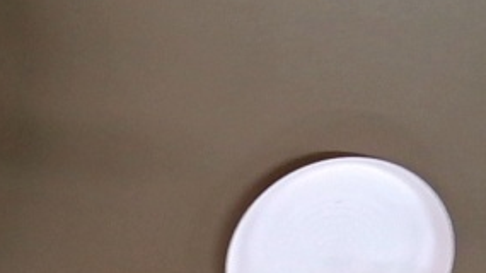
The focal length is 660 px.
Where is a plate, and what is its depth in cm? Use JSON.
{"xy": [350, 227], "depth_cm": 53.7}
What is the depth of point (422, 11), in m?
0.477
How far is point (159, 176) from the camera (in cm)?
51.7
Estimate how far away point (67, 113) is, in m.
0.495
